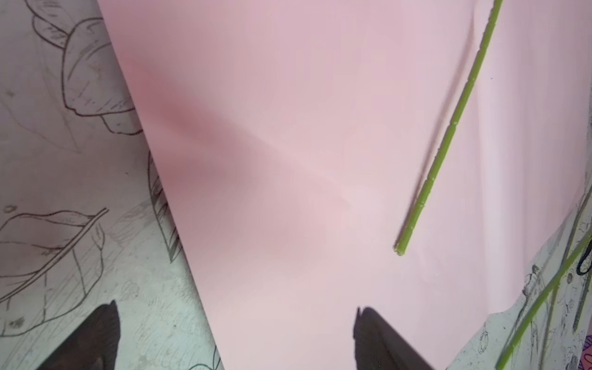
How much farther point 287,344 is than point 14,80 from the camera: 107mm.
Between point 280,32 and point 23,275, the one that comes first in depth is point 23,275.
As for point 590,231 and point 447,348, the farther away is point 590,231.
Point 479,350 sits 366mm from the camera.
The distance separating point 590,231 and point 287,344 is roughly 556mm.
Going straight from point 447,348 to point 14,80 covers 356mm.
